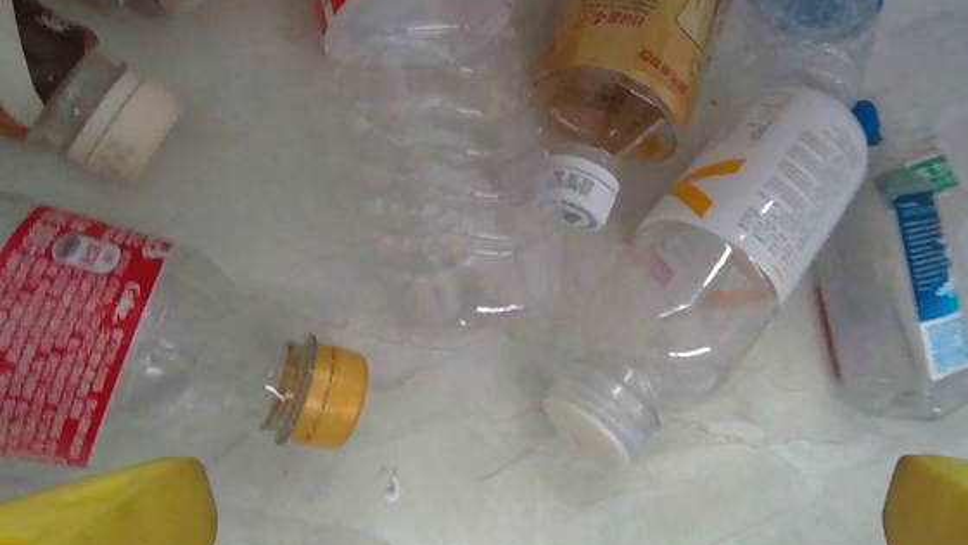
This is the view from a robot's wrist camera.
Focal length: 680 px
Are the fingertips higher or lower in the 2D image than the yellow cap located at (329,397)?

lower

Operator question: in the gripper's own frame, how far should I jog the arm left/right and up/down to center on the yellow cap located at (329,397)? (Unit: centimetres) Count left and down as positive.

[6.1, 5.2]

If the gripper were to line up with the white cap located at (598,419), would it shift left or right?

right

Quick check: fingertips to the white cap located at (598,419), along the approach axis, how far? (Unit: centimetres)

11.3

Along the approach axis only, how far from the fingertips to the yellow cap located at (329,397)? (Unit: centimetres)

8.5

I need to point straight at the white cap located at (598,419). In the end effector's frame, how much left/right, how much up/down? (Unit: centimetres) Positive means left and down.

[-1.9, 8.5]

